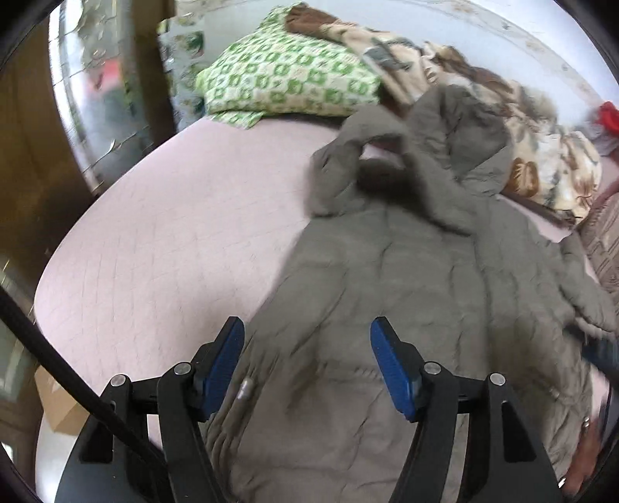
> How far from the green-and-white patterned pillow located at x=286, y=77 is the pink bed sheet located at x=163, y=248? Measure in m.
It comes to 0.467 m.
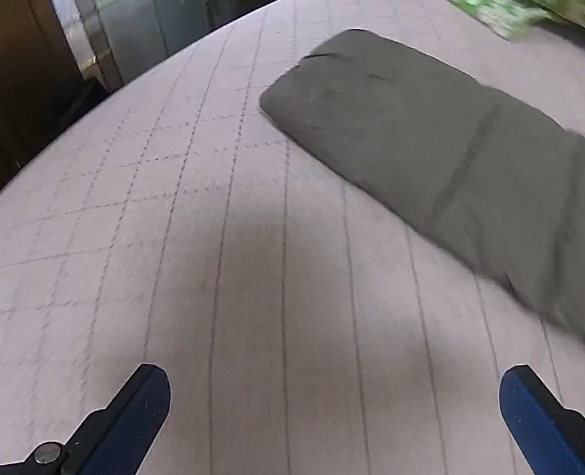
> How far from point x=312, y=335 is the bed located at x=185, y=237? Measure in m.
It comes to 0.097 m.
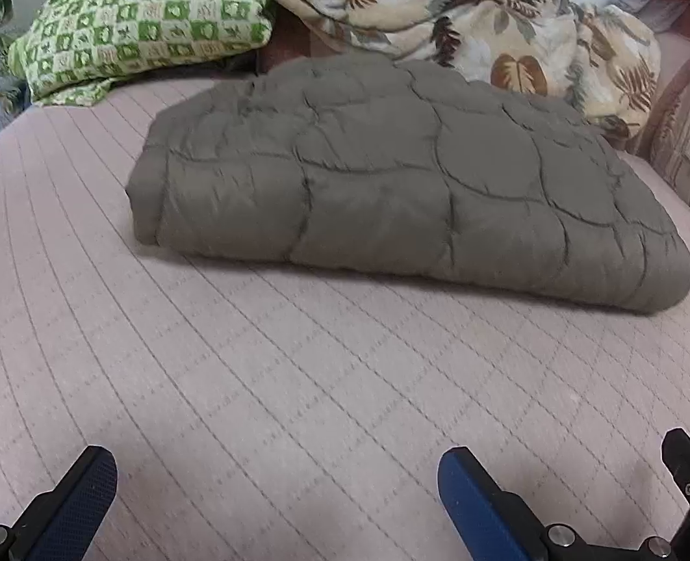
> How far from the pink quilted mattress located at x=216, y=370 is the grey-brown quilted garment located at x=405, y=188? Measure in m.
It comes to 0.168 m.
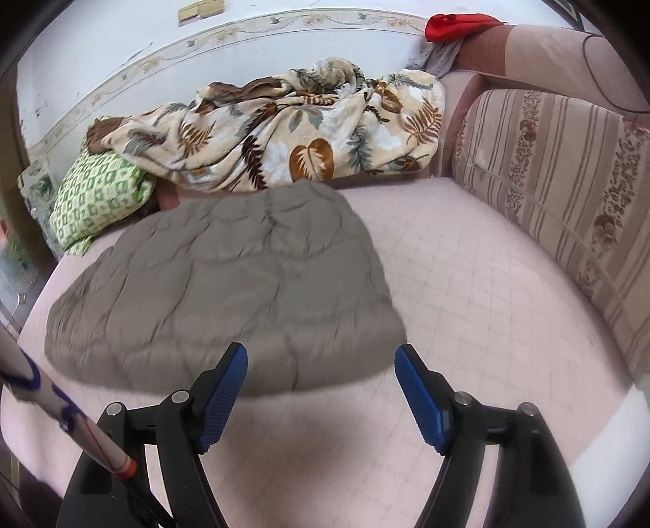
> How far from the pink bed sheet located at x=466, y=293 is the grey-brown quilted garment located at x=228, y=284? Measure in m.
It comes to 0.309 m.
